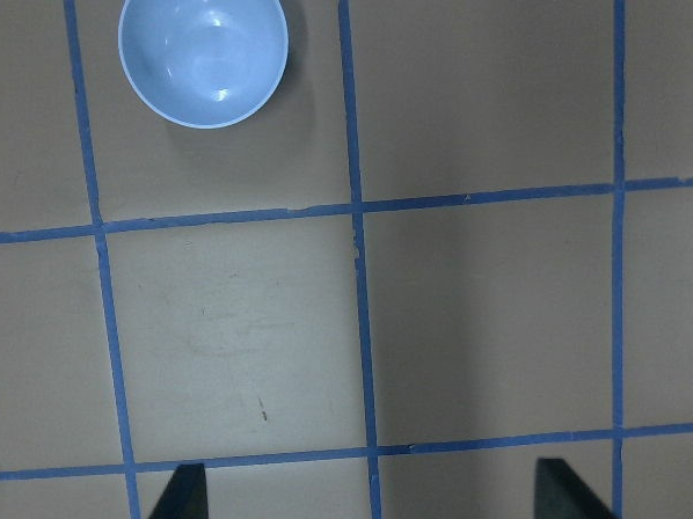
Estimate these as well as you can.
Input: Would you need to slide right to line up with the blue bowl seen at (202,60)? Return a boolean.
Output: false
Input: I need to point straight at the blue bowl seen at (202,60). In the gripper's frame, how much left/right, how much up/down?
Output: left 12.3 centimeters, up 21.3 centimeters
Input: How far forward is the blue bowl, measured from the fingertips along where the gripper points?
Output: 33.7 centimeters
